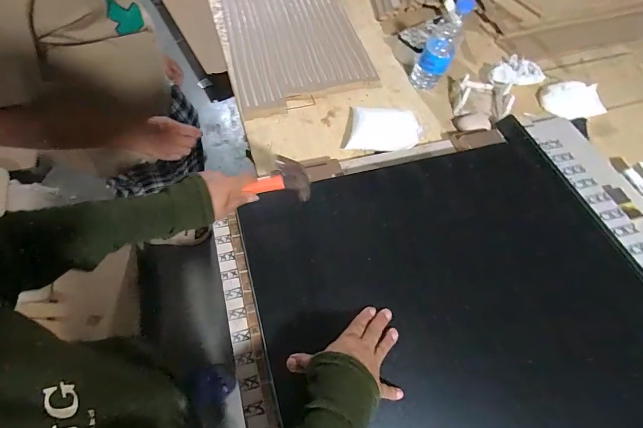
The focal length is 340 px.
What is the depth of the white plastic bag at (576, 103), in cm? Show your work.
Edges: (539, 104), (600, 98)
Real size ≈ 14.3 cm
Size in the image = √((600 − 539)² + (104 − 98)²) = 61 px
Distance from the camera = focal length × real size / size in the image = 340 × 14.3 / 61 = 79.7 cm
